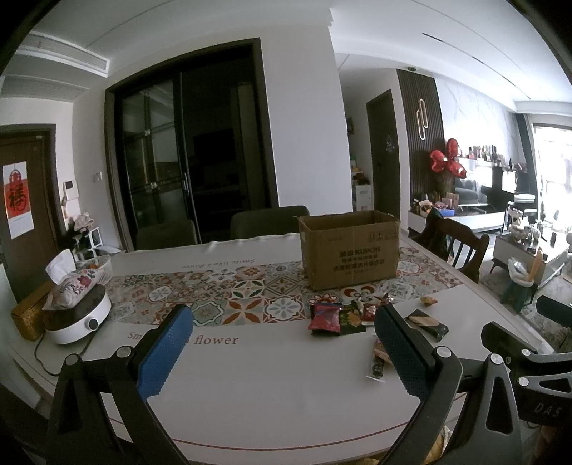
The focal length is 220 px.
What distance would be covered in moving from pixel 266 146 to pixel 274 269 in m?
1.200

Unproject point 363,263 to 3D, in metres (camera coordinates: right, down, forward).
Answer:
(0.190, 0.049, 0.497)

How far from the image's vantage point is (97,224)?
1624 mm

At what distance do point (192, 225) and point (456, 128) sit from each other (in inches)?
138.27

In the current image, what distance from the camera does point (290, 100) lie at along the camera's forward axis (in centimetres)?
142.3

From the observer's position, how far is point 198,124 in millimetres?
1581

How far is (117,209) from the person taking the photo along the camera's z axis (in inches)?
63.75

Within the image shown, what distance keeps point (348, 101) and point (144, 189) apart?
375.1cm

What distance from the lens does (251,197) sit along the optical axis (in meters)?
1.800

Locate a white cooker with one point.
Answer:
[76, 319]

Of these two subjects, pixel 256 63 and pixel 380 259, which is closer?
pixel 380 259

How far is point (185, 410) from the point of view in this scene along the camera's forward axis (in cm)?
22.9

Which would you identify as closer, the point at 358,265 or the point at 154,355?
the point at 154,355

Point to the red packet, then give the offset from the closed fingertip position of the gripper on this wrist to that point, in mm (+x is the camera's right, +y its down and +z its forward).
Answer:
(324, 318), offset (76, 102, 251)

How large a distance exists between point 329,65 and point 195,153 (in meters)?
1.350

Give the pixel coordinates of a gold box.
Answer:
(27, 316)

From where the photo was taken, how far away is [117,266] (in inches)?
32.06

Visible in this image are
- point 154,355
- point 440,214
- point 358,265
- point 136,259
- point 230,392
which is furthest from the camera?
point 136,259

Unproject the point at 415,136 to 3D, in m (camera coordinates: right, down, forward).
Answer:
(1.688, -1.362, 2.196)

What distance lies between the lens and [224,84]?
1479 mm
